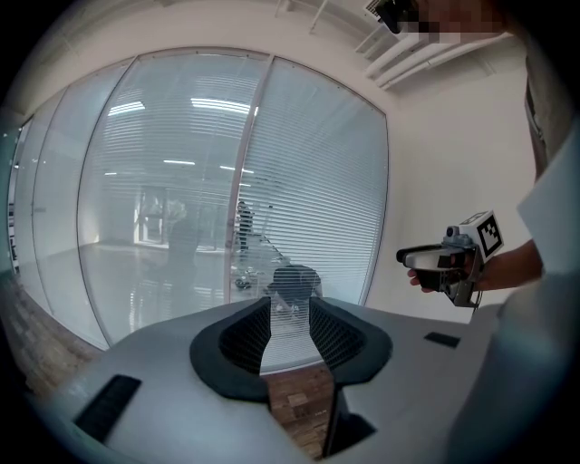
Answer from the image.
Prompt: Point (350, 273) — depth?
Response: 0.965 meters

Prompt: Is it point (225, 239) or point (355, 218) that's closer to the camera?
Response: point (225, 239)

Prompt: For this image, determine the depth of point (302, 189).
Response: 0.771 meters

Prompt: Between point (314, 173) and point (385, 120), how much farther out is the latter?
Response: 0.150 meters

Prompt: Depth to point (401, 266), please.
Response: 0.857 meters

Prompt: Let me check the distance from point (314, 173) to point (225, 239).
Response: 0.625 meters

